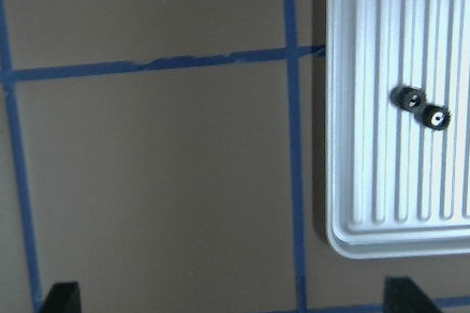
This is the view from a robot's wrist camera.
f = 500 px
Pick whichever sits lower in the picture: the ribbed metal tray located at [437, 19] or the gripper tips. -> the gripper tips
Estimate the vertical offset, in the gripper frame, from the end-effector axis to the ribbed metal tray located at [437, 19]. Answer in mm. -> up by 104 millimetres
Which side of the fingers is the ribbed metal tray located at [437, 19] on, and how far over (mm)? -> right by 190 millimetres
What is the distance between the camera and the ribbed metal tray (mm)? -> roughly 413 millimetres
